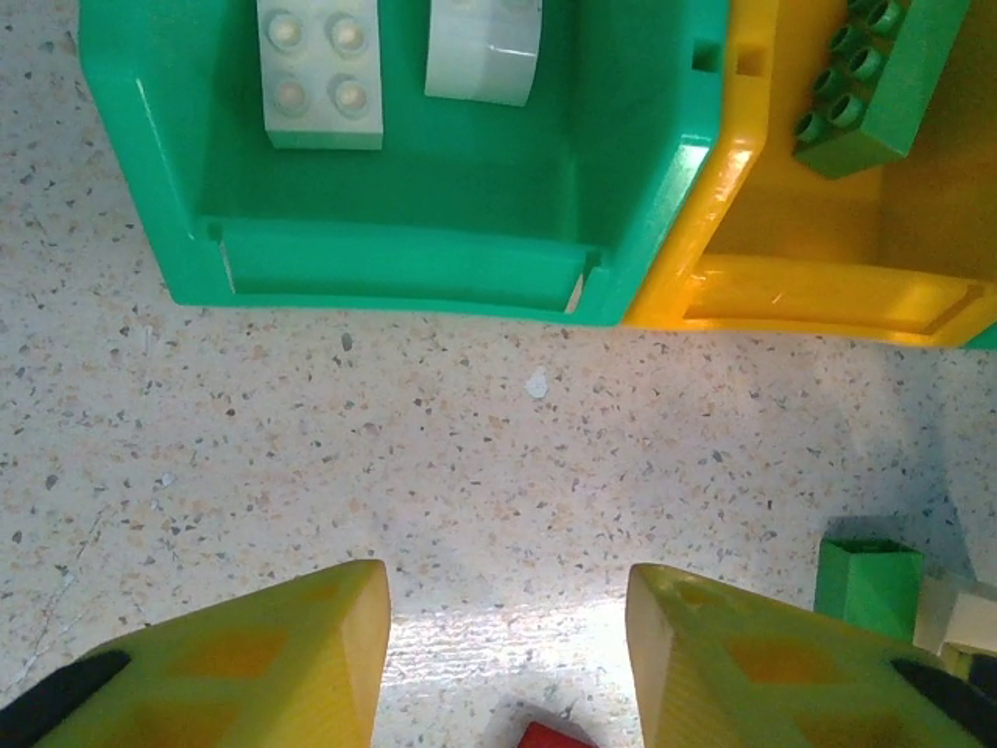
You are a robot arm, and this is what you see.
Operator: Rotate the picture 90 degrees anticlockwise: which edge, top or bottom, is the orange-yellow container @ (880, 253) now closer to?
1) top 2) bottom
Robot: 1) top
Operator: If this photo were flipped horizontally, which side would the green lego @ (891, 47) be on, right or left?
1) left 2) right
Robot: 1) left
